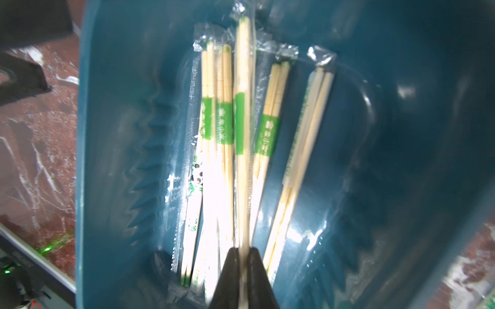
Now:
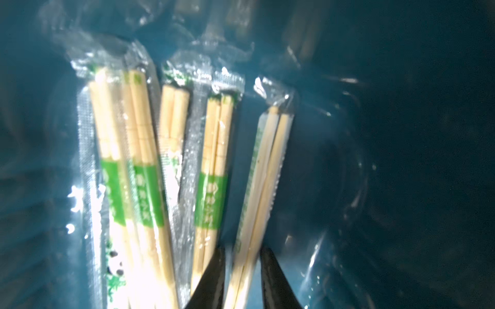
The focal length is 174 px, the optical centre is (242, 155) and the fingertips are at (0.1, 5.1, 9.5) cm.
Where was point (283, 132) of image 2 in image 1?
[327, 84]
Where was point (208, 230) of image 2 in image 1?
[263, 155]
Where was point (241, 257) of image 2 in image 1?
[289, 181]
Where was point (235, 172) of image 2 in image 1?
[285, 119]
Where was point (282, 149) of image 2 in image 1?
[325, 97]
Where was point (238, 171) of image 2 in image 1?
[288, 117]
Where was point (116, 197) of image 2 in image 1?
[207, 121]
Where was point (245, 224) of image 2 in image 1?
[294, 154]
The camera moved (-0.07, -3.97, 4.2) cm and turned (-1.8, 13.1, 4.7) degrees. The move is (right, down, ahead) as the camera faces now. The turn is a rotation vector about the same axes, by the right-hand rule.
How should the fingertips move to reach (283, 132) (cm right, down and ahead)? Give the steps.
Same point in image 1: (327, 84)
Lens distortion: small, but non-square pixels can throw off triangulation
Depth by eye ≈ 7.6 cm
Right of the camera = (x - centre x) * depth / focal length = (283 - 242) * 7.6 / 174 = 1.8 cm
Down from the camera = (y - centre y) * depth / focal length = (132 - 155) * 7.6 / 174 = -1.0 cm
From the fingertips = (right, down, depth) - fingertips = (1.8, -1.0, 7.6) - (0.1, 5.1, 9.5) = (1.7, -6.1, -1.9) cm
Between the fingers? no
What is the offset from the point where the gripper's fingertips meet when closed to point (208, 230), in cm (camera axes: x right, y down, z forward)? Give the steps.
Same point in image 1: (263, 155)
Lens distortion: small
Without the rotation = (263, 155) rotated by (1.8, -13.1, -4.7) degrees = (223, 149)
Shift in y = 149 - 230 = -81 px
Pixels from centre = 149 - 155 = -6 px
Depth = (focal length * move down - pixels from centre * move ahead) / shift = (174 * (-3.97) - (-6) * 4.2) / (-81) = (-690.78 - (-25.2)) / (-81) = -665.58 / (-81) = 8.2 cm
Right of the camera ≈ -1.6 cm
Down from the camera ≈ 3.3 cm
From the fingertips = (right, down, depth) - fingertips = (-1.6, 3.3, 8.2) - (0.1, 5.1, 9.5) = (-1.7, -1.8, -1.3) cm
Between the fingers? no
